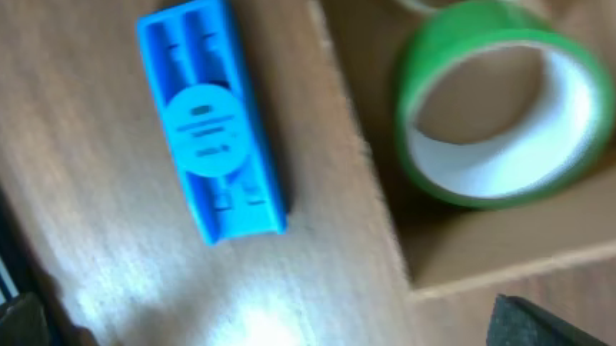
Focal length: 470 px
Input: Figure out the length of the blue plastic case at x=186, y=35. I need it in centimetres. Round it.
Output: roughly 14 cm
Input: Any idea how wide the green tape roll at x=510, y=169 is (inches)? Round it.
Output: roughly 4 in
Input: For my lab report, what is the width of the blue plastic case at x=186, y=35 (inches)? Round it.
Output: roughly 2 in
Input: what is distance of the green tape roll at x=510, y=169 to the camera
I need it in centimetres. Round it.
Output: roughly 24 cm
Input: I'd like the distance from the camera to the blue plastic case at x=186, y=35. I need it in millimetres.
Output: roughly 268 mm
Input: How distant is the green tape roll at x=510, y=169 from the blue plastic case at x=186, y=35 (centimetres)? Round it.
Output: roughly 19 cm
